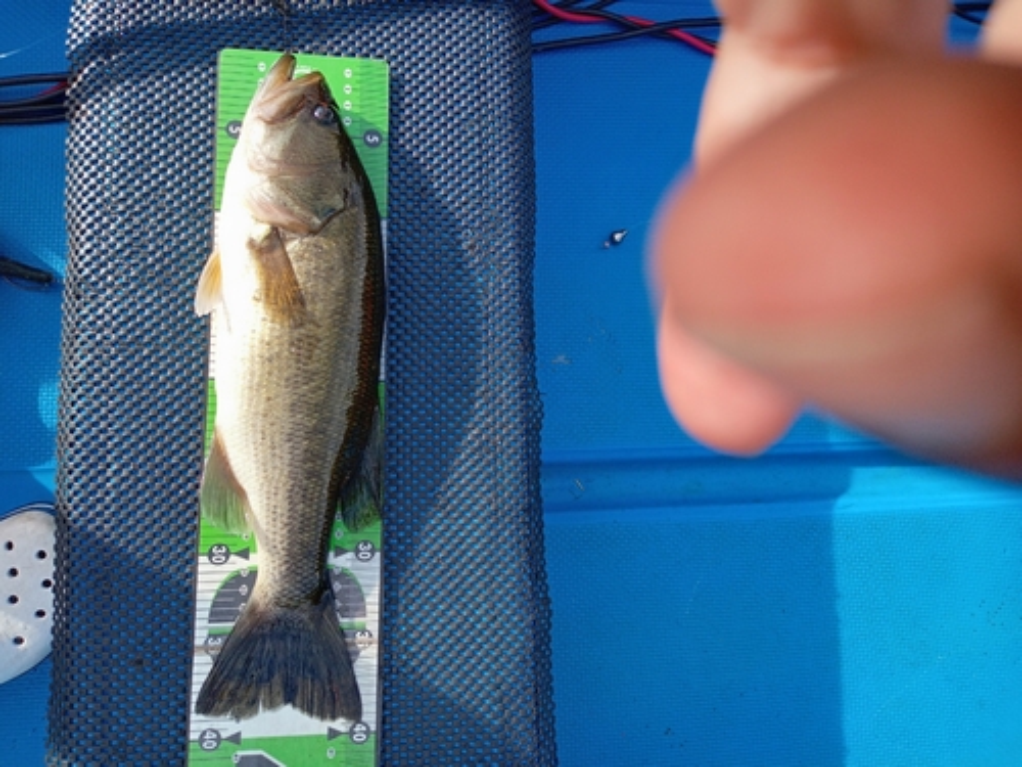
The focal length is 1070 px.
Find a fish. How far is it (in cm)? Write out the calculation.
Position in the image: (293, 391)
Opposite edges: (287, 704), (293, 60)
Apparent span = √((293 - 287)² + (704 - 60)²) = 644 px
Actual span ≈ 38.0 cm
Depth = focal length · actual span / apparent span = 1070 · 38.0 / 644 = 63.1 cm
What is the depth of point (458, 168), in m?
0.70
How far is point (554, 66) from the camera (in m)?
0.84
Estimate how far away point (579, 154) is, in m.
0.83
